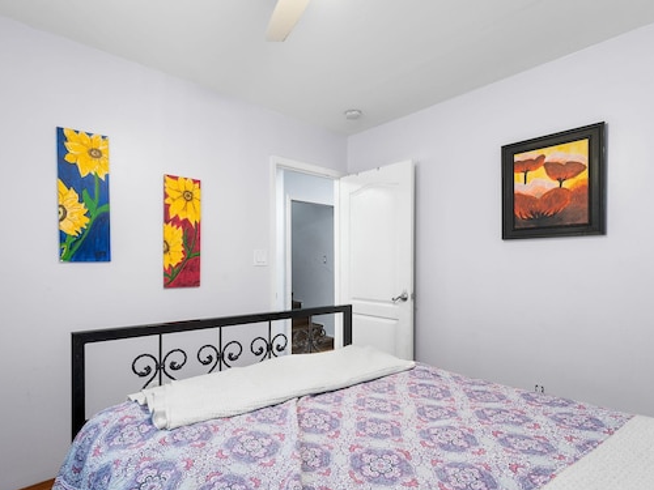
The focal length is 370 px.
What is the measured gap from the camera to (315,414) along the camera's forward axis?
1.25 meters

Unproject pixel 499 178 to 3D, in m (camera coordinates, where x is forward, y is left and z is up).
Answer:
(2.62, -1.18, 0.46)

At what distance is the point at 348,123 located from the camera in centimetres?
332

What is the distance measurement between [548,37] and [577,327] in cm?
166

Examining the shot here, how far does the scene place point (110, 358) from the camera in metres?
2.13

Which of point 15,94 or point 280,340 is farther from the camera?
point 280,340

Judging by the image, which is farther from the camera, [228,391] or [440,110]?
[440,110]

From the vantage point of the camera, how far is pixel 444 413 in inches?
50.8

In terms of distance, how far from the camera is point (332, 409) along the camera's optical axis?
130cm

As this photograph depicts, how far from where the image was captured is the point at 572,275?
2.28 m

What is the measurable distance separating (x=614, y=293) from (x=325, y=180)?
335 cm

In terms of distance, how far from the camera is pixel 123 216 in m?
2.20

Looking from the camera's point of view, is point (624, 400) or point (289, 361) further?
point (624, 400)

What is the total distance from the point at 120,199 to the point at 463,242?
7.78ft

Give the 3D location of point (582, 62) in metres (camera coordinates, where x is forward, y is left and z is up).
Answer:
(2.28, -1.48, 1.07)

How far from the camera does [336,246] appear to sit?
347 centimetres

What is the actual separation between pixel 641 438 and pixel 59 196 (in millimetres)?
2679

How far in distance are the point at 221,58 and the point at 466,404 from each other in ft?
7.45

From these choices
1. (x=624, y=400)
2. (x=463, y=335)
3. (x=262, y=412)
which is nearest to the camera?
(x=262, y=412)

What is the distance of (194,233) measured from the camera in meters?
2.51

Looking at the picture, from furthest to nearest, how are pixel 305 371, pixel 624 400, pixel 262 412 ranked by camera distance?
pixel 624 400, pixel 305 371, pixel 262 412

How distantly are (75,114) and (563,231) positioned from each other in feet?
9.66

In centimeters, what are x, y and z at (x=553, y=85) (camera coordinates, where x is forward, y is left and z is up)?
(240, -139, 98)
